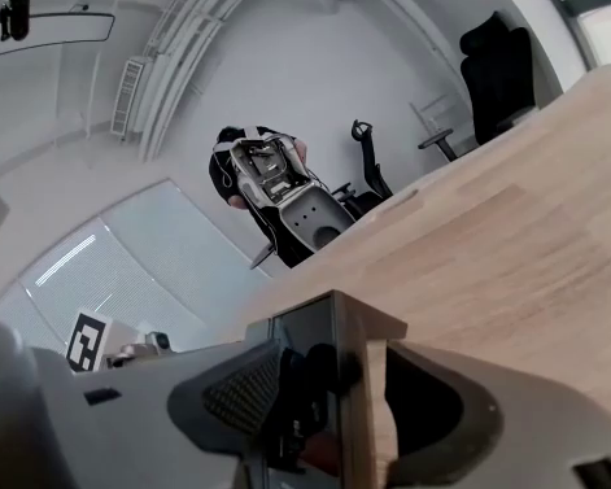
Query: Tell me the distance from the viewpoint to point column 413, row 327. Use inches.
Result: 6.3in
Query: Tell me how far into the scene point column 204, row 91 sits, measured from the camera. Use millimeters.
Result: 1874mm
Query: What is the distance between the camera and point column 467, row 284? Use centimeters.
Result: 14.2cm
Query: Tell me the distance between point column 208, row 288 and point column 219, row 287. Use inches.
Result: 5.9in
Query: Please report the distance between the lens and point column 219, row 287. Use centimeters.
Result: 229.9cm
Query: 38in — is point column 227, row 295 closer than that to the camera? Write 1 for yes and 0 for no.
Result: 0
